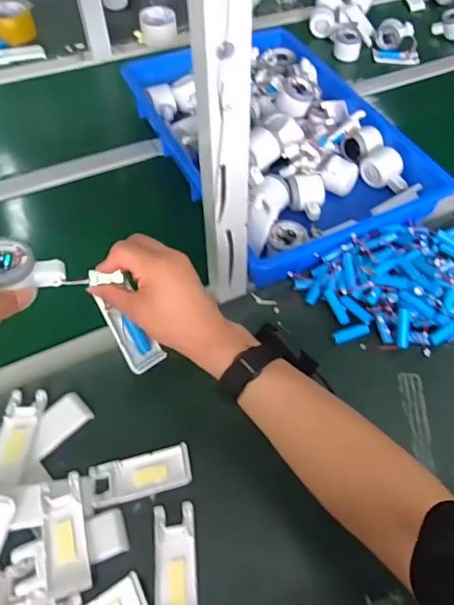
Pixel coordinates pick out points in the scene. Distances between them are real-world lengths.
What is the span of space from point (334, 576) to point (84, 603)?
24.7cm

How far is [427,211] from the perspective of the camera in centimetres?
77.2

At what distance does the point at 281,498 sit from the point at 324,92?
717mm

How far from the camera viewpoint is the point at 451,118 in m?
1.240

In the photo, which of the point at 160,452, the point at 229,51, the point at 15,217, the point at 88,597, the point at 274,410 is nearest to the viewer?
the point at 229,51

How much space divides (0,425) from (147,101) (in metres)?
0.586

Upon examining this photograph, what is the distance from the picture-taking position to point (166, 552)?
1.803 feet

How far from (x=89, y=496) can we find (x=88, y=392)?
5.07 inches

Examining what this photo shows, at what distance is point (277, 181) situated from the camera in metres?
0.767

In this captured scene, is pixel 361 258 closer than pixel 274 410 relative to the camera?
No

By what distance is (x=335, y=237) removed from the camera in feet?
2.307

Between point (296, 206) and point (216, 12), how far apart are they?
0.441 meters

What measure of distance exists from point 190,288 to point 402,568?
284mm

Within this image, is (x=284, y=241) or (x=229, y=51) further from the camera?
(x=284, y=241)

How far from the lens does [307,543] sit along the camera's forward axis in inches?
22.71

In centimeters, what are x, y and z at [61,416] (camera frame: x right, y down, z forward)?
(-18.9, 12.7, 62.0)

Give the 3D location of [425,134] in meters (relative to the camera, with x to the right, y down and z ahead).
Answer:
(0.590, -0.501, 1.370)

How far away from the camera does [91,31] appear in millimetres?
1038

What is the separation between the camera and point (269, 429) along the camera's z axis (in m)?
0.453

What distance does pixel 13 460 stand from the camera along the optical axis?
588 millimetres

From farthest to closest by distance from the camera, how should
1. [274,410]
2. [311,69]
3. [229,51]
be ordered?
[311,69], [274,410], [229,51]

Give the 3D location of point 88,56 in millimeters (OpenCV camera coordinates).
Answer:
(-311, -553, 1078)

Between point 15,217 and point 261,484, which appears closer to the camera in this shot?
point 261,484
